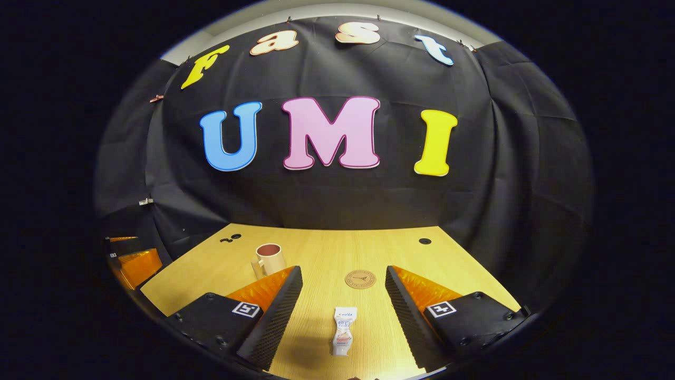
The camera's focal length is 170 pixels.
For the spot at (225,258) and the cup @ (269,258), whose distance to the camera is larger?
spot at (225,258)
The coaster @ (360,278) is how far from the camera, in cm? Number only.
43.2
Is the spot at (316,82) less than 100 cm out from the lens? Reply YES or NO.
YES
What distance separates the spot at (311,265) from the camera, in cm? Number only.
50.0
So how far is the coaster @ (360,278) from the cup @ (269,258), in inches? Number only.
10.5
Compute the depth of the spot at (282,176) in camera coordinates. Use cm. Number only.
63.3
